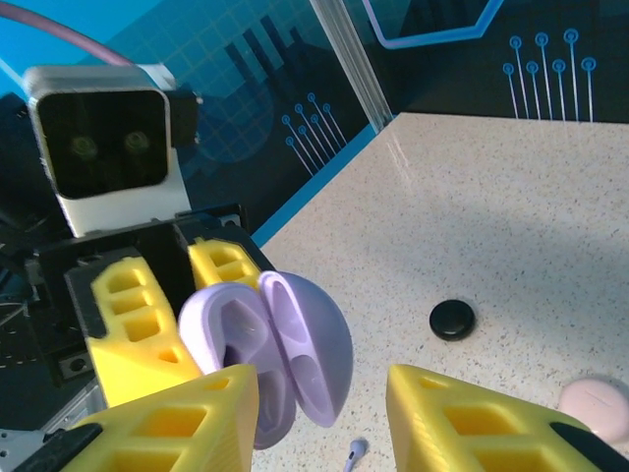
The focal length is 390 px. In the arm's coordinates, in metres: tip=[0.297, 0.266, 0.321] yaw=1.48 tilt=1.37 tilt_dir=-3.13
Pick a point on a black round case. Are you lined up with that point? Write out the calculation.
Black round case: at (452, 320)
Spot straight below the gripper: below the image
Error right in the image ≈ 0.013 m
Error up in the image ≈ 0.218 m
Image right, in the arm's axes = (cos(yaw), sin(yaw)) = (cos(1.48), sin(1.48)) = (0.091, 0.996)
Image up, in the arm's axes = (-sin(yaw), cos(yaw)) = (-0.996, 0.091)
Move = error right × image right + error up × image up = 0.013 × (0.091, 0.996) + 0.218 × (-0.996, 0.091) = (-0.216, 0.033) m
New position = tip + move = (0.297, 0.266) + (-0.216, 0.033) = (0.081, 0.299) m
Length of the move = √((-0.216)² + 0.033²) = 0.219 m
Lined up (within 0.02 m)? 0.219 ≥ 0.02, so no
